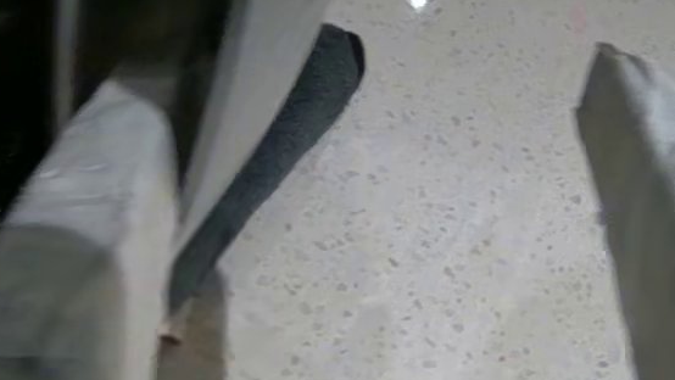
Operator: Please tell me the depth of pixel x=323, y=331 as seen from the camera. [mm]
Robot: I'd estimate 249 mm.
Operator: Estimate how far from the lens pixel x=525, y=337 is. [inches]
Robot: Roughly 10.6 in from the viewpoint.
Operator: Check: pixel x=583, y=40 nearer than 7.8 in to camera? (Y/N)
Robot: N
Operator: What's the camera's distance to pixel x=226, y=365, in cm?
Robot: It's roughly 23.3 cm from the lens.
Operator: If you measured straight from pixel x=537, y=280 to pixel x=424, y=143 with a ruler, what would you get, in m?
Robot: Just about 0.066 m.
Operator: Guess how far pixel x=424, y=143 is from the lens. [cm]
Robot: About 30.3 cm from the camera.
